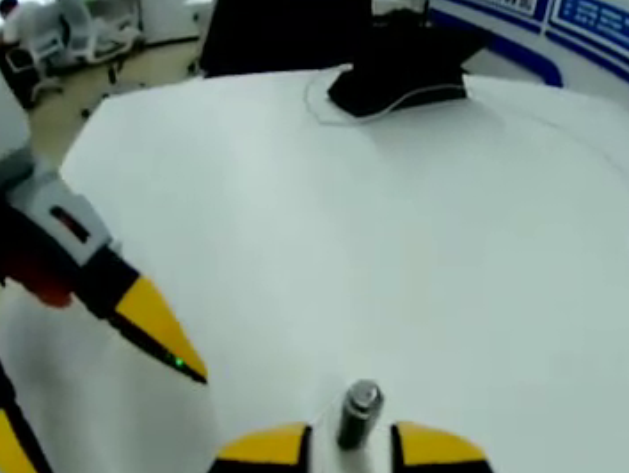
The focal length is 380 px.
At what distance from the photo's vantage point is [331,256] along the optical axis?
262 mm

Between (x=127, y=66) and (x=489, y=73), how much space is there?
3.661 metres

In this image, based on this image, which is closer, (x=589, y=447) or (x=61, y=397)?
(x=589, y=447)

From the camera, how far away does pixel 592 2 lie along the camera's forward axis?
1507 mm

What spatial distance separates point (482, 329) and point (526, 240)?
11.3 centimetres

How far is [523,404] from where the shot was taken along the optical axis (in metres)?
0.174

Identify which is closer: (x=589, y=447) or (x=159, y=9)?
(x=589, y=447)

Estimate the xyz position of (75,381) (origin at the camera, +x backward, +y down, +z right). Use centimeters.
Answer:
(-18.0, 8.4, -14.7)

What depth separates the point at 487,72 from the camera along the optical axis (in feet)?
9.117

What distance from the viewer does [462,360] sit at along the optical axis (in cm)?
19.9

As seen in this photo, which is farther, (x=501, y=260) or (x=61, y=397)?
(x=501, y=260)

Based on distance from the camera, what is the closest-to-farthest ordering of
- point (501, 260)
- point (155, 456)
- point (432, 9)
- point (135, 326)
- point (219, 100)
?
point (135, 326) < point (155, 456) < point (501, 260) < point (219, 100) < point (432, 9)

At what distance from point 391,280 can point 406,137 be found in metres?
0.218

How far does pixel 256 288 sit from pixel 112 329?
3.95 inches

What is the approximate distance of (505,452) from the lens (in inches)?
6.07

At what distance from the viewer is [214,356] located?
20.0 cm

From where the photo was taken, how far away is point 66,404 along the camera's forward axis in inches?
6.58

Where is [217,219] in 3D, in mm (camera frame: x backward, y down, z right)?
(-290, -14, -77)

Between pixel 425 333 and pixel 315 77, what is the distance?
1.527ft

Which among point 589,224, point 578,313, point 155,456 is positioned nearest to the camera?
point 155,456

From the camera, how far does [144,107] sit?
467 mm

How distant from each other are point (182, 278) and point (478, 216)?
245mm

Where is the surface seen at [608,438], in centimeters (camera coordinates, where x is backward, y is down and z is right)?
(-14.8, 12.3, 17.5)
